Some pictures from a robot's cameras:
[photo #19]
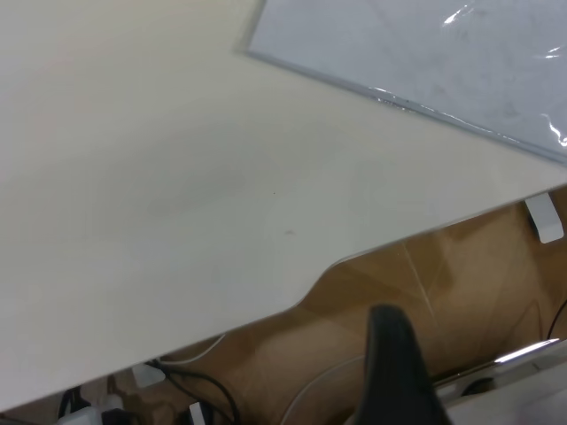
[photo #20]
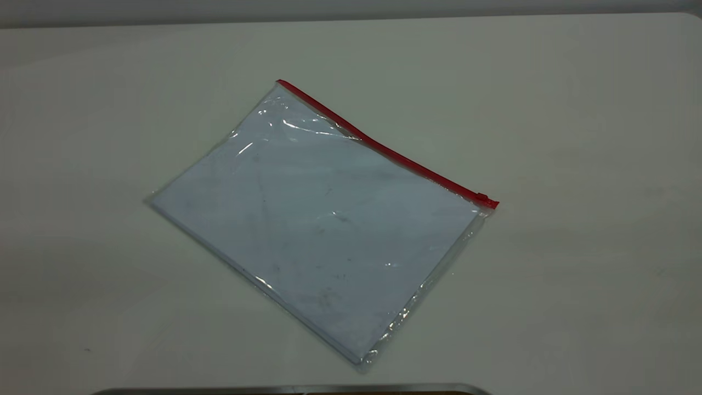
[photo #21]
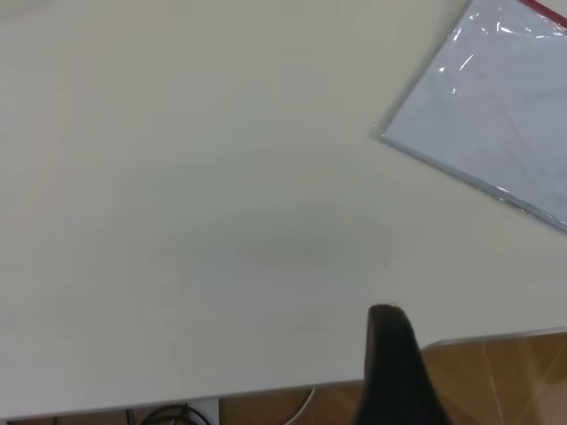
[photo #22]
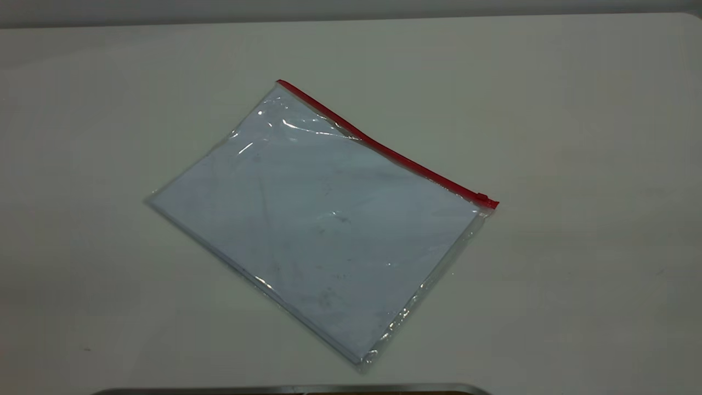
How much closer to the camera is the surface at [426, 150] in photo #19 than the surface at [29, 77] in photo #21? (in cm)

10.4 centimetres

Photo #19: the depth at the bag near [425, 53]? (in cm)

50.1 centimetres

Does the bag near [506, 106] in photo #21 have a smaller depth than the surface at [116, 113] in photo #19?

No

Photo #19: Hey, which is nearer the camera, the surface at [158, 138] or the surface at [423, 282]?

The surface at [158, 138]

